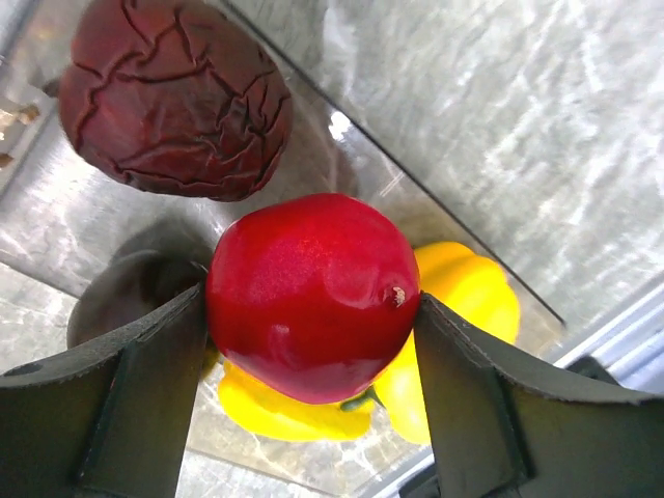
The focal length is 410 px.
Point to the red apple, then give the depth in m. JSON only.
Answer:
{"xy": [312, 281], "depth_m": 0.115}

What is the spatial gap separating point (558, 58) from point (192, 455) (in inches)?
8.37

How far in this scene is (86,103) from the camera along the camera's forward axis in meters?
0.104

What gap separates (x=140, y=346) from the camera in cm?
9.0

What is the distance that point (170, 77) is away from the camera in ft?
0.345

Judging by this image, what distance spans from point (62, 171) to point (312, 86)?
0.113 m

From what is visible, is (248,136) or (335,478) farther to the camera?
(335,478)

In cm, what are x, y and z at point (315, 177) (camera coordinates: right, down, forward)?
(-0.7, -3.5, 19.3)

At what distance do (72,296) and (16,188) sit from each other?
59mm

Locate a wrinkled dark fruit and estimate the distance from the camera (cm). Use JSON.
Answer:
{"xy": [171, 99], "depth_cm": 10.6}

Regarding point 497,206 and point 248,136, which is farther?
point 497,206

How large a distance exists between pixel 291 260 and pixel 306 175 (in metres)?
0.084

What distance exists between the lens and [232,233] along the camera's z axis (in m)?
0.131

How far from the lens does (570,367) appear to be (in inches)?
12.04

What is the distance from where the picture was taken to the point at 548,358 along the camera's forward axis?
29.9 centimetres

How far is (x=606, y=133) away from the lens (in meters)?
0.208

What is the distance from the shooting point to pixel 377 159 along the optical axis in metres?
0.194

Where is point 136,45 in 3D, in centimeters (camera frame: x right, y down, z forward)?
(-5.0, -5.3, 10.3)

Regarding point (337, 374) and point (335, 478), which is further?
point (335, 478)
